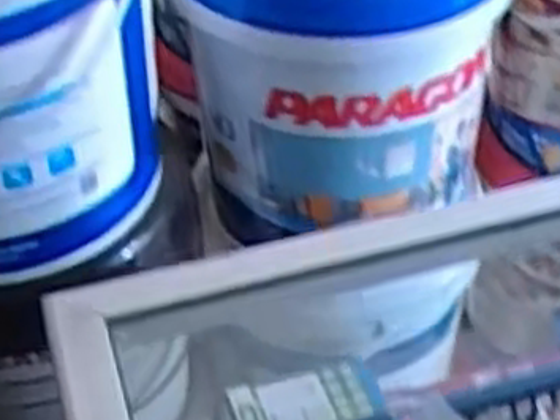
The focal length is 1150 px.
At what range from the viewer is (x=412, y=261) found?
0.656 metres

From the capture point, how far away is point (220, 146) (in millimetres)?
1055

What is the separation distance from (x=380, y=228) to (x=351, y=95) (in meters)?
0.291

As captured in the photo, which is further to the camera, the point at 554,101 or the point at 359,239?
the point at 554,101

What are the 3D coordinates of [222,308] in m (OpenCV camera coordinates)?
(-0.031, 0.054, 0.634)

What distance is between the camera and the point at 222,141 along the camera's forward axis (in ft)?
3.439

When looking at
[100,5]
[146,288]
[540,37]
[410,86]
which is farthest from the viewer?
[540,37]

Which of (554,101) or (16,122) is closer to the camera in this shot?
(16,122)

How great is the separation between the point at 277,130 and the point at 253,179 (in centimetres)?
9.2

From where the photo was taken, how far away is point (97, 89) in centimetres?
82.8

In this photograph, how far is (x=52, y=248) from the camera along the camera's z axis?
90.2 cm

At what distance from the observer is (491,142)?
1.270 meters

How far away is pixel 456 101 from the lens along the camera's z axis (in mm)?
975

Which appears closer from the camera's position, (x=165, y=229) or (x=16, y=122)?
(x=16, y=122)

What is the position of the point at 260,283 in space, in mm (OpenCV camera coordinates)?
(-10, 40, 629)

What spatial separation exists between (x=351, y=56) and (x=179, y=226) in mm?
220

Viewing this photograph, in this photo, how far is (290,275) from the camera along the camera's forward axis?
62.8 cm

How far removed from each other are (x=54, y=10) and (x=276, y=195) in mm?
370

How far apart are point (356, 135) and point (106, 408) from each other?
1.499ft

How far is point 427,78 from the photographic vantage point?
931 millimetres

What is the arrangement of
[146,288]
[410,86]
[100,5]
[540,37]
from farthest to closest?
[540,37], [410,86], [100,5], [146,288]

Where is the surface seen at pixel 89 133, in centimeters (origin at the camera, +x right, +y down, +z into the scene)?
(-13.6, -5.5, 84.2)

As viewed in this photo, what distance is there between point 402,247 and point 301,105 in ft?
1.064
